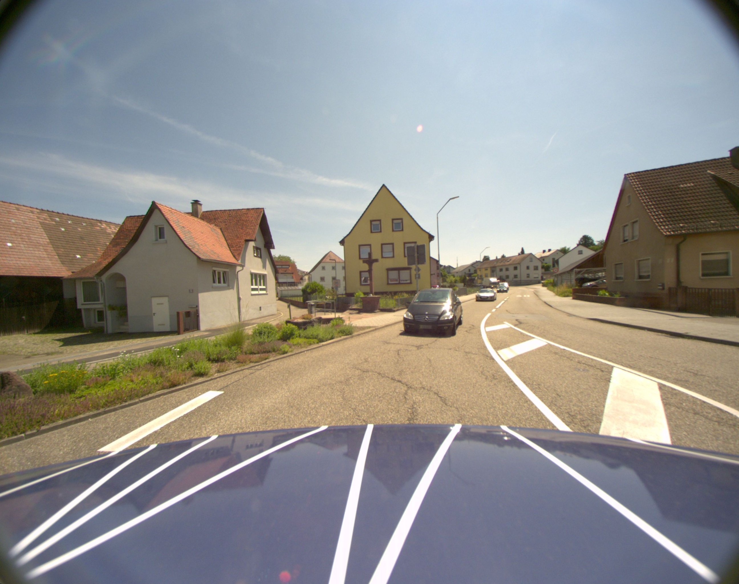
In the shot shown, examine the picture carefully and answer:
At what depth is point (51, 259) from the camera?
18328 mm

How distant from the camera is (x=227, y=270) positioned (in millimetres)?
17330

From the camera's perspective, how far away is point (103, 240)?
22.6 metres

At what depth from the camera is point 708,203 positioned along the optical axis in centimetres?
1506

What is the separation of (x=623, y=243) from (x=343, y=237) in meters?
23.8

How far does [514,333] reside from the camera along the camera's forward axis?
31.2 ft

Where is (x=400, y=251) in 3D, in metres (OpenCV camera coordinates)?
(3.15, -4.61, 27.75)

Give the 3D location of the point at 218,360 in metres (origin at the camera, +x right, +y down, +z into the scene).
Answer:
(-3.31, 1.42, 5.64)

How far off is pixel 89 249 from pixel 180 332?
53.0 feet

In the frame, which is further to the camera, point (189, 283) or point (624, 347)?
point (189, 283)

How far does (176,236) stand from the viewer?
47.1 ft

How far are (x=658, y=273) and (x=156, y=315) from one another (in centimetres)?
2953

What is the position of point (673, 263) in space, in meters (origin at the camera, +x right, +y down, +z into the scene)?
(17.25, -1.81, 14.80)

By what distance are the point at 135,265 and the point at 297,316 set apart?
37.6 ft

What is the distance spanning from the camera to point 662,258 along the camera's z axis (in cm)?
1508

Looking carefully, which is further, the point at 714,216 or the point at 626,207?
the point at 626,207

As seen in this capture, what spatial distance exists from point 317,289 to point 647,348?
101 ft

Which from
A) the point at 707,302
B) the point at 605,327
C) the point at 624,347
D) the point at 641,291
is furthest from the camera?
the point at 641,291

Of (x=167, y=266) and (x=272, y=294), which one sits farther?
(x=272, y=294)

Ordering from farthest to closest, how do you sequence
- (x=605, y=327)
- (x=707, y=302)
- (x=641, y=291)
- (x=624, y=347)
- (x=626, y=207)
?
1. (x=626, y=207)
2. (x=641, y=291)
3. (x=707, y=302)
4. (x=605, y=327)
5. (x=624, y=347)

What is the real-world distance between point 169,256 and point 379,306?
12542 millimetres

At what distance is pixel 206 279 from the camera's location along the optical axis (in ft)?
50.1

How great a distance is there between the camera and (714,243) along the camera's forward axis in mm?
14097
